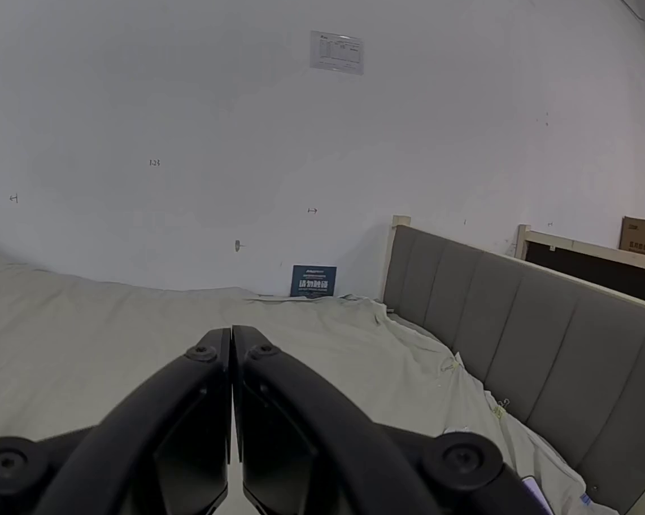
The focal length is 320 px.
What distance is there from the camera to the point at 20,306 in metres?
0.62

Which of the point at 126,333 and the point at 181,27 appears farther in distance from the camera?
the point at 181,27

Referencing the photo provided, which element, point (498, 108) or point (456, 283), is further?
point (498, 108)

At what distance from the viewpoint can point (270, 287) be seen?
4.073 feet

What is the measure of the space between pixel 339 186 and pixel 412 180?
1.062 ft

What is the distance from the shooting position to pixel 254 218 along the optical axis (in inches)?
45.68

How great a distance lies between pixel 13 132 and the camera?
79.5 cm

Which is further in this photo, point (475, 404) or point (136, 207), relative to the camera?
point (136, 207)

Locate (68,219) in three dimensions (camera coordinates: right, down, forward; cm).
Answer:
(-96.8, -10.9, 95.9)

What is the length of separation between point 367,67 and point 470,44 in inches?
24.28

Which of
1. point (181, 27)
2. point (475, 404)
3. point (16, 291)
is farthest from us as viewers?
point (181, 27)

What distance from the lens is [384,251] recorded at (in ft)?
4.39

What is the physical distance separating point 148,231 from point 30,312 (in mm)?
539

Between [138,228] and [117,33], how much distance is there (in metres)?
0.79

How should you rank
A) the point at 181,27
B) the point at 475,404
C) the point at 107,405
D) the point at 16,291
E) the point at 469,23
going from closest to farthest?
the point at 107,405 → the point at 475,404 → the point at 16,291 → the point at 181,27 → the point at 469,23

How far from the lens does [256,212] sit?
1.16 m

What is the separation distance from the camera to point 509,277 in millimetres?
658

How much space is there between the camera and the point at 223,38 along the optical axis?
95.9 centimetres

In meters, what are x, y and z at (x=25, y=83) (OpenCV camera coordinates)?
(-1.178, -0.669, 0.755)

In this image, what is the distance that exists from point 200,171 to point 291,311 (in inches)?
23.35

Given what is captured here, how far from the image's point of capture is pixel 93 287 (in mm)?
899

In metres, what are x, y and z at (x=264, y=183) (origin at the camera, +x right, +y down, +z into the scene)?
(-0.209, -0.270, 1.140)

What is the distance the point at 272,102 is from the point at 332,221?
0.51 meters
